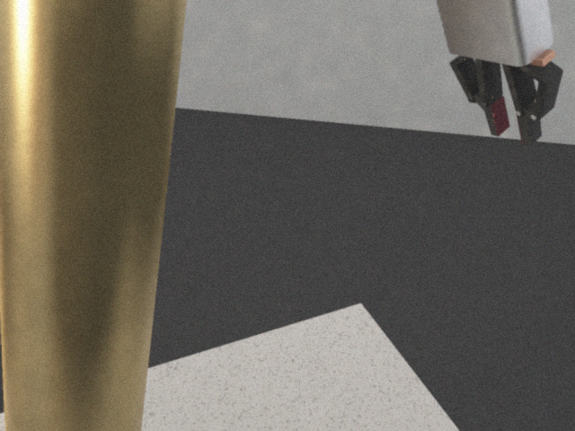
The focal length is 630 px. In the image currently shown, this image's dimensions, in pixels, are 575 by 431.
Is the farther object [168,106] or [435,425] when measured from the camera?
[435,425]

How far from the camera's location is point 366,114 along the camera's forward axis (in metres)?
3.087

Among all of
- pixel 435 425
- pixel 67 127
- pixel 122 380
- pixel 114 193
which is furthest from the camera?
pixel 435 425

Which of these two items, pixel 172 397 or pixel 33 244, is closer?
pixel 33 244

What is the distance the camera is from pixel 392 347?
822 millimetres

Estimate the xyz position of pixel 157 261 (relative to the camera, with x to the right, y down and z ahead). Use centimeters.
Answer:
(-6.7, 2.4, 32.5)

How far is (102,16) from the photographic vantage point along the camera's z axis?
0.774 ft

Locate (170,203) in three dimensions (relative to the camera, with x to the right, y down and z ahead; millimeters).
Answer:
(-467, -48, 2524)

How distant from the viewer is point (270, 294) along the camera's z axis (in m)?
2.113

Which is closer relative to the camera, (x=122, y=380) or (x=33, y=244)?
(x=33, y=244)

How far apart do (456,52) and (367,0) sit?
2397 mm

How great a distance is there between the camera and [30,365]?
1.041 feet

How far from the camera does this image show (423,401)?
0.753 m

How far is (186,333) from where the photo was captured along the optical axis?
1959 millimetres

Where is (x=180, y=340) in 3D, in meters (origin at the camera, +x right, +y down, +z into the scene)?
(-0.328, 0.383, 1.935)

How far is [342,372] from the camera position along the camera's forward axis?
0.786 meters

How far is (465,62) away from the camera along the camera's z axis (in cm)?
55.6

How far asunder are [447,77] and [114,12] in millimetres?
2861

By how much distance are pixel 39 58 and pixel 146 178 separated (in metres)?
0.068

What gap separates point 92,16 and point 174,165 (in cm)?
256.0

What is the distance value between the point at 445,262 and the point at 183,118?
4.963ft

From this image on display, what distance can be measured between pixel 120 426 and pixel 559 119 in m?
3.002

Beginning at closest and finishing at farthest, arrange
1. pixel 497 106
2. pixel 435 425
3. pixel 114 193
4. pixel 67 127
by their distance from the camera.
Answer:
pixel 67 127
pixel 114 193
pixel 497 106
pixel 435 425
